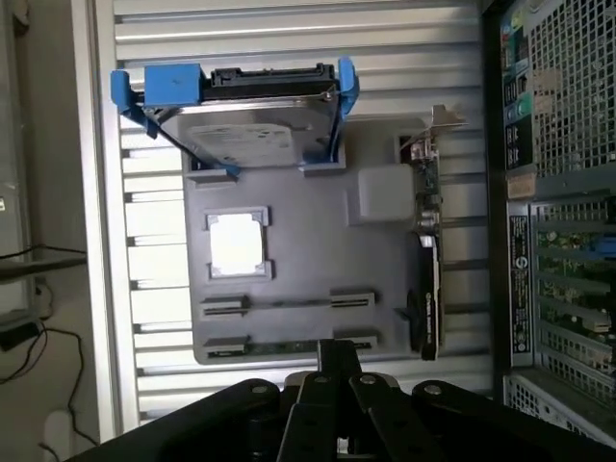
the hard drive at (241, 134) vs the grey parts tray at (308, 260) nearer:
the hard drive
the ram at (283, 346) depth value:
33 centimetres
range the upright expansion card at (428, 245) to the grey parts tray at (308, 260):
11 centimetres
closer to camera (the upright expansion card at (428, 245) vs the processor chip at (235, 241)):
the upright expansion card
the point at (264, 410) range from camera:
10 centimetres
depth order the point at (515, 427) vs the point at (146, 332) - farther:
the point at (146, 332)
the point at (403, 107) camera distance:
34 centimetres
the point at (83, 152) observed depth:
34 centimetres
